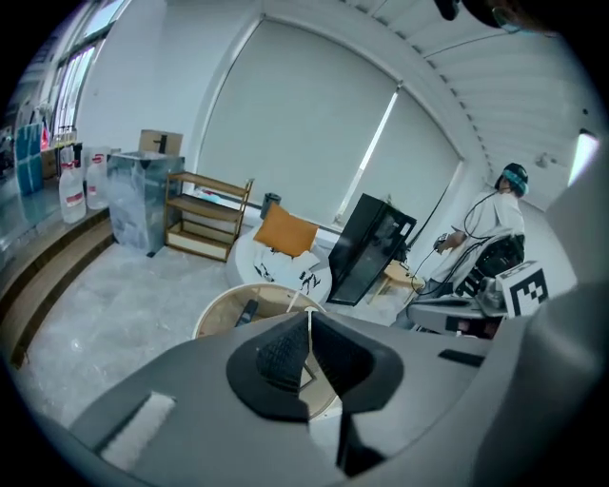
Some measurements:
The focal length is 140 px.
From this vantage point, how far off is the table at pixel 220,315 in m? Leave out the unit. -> 0.50
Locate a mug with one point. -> Not in frame.
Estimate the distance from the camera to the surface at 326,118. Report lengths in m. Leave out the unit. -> 1.21
